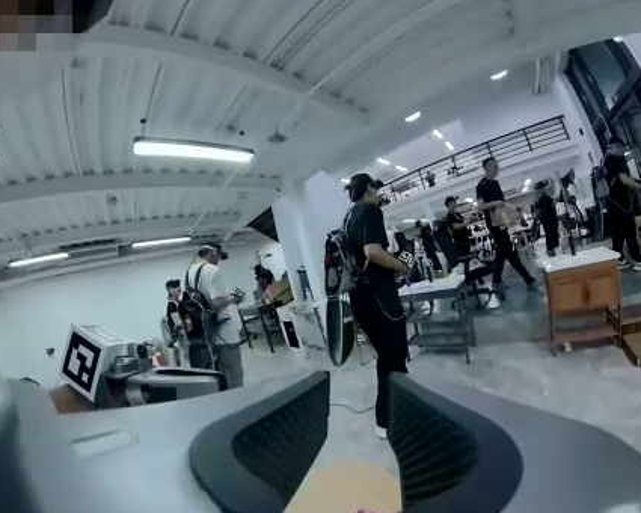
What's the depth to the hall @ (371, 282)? Roughly 1.30 m.
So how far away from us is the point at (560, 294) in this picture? Roughly 1.16 m.
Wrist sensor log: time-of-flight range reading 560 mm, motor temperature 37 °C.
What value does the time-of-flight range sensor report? The time-of-flight range sensor reports 560 mm.
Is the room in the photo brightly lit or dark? The room is brightly lit.
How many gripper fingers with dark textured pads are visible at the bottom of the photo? Two gripper fingers with dark textured pads are visible.
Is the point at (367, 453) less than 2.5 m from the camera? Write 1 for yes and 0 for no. 1
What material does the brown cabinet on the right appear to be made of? The brown cabinet appears to be made of wood.
